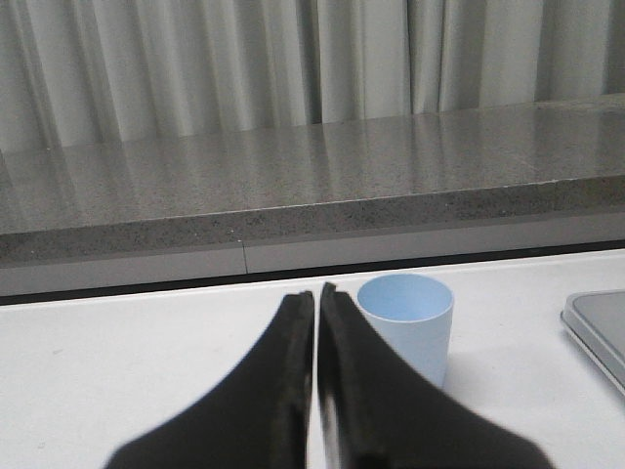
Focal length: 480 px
camera-to-spot at pixel (196, 18) distance - 44.4 inches
est. distance the spot at pixel (76, 385) to the spot at pixel (531, 20) - 45.3 inches
deeper of the spot at pixel (546, 51) and the spot at pixel (153, 339) - the spot at pixel (546, 51)
